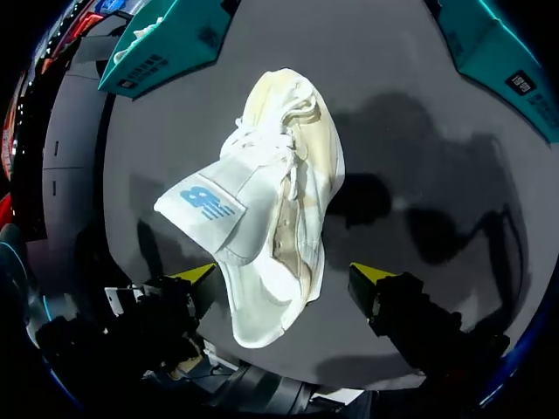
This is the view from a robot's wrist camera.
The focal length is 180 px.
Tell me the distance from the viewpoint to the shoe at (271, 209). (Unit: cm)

11.3

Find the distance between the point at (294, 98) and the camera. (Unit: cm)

14.0

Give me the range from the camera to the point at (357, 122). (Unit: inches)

7.5

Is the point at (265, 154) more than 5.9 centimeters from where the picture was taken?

yes

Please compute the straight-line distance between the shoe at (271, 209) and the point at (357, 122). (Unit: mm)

156

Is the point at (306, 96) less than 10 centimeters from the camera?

no

